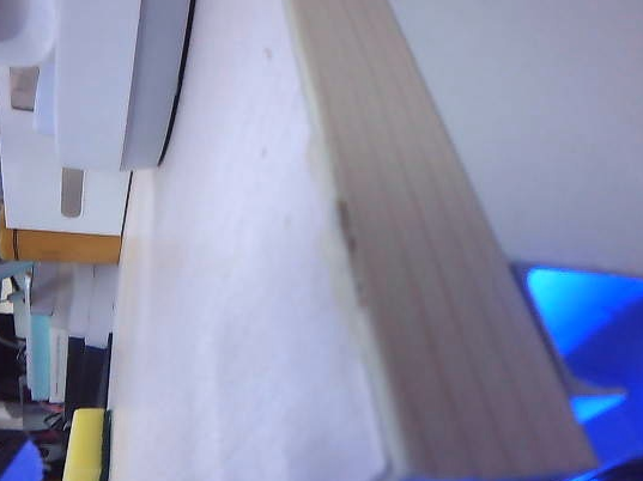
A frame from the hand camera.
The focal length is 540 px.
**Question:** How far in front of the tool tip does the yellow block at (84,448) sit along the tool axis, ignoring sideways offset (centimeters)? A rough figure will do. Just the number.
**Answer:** 22

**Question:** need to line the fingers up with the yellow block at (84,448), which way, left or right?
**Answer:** left

